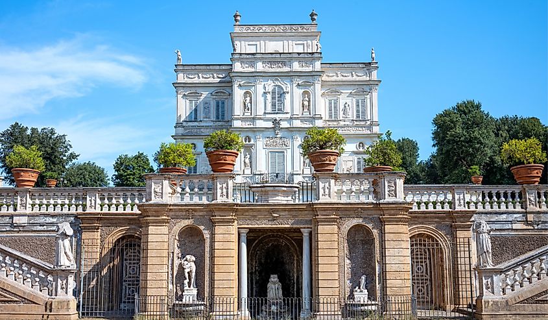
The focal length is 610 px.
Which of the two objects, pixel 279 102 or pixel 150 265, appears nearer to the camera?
pixel 150 265

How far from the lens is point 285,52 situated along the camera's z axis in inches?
2247

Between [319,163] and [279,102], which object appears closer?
[319,163]

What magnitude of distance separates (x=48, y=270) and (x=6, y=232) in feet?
13.7

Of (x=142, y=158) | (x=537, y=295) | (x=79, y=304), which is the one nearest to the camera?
(x=537, y=295)

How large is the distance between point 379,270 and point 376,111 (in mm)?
40011

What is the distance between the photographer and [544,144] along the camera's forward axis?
3762 centimetres

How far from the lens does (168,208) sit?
16578mm

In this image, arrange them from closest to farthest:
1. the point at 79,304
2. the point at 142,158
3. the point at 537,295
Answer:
the point at 537,295 → the point at 79,304 → the point at 142,158

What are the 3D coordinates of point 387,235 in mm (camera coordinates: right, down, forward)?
(3073, 2054, 16500)

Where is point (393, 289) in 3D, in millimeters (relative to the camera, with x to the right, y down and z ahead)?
(3191, 3469, 16297)

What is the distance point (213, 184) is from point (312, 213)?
9.37 ft

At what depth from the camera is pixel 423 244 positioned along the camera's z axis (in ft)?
61.6

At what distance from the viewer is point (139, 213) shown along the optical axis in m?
18.8

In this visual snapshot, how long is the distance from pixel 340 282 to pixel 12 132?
143ft

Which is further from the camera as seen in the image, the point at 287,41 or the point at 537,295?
the point at 287,41

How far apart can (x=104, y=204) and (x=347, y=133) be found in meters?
37.9

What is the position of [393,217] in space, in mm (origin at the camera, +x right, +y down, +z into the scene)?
(3237, 1548, 16531)

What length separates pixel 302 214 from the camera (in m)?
16.8

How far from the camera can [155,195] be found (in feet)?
55.0

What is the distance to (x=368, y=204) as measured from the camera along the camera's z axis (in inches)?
651

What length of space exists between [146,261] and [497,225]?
10.6 metres

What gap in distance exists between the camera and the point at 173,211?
658 inches
